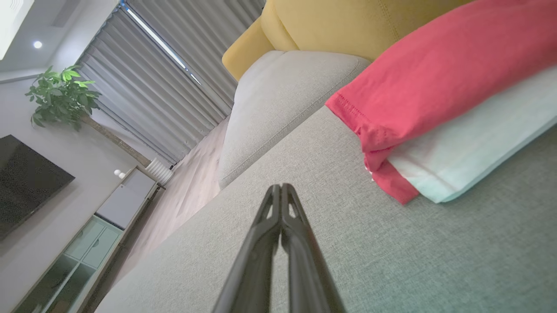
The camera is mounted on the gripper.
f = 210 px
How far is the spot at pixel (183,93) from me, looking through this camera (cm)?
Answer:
336.3 cm
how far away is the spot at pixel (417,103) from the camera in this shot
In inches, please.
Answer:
5.6 in
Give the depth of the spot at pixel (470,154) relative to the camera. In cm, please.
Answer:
13.3 cm
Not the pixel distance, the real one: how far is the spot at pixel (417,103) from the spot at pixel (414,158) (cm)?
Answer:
3.9 cm
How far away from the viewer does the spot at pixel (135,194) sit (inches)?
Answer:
98.5 in
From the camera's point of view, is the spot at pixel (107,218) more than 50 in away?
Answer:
yes
